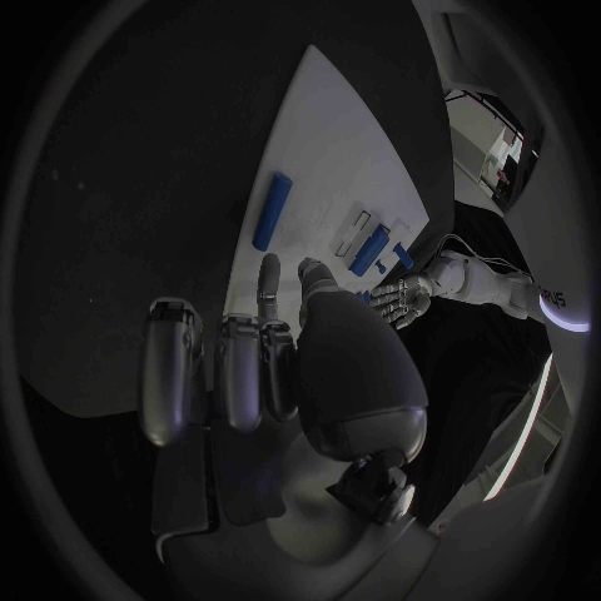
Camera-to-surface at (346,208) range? Roughly 0.160m
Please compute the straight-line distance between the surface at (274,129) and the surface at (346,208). Roughly 0.100m
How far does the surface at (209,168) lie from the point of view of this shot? Roughly 0.085m
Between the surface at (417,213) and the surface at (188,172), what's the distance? Roughly 0.334m
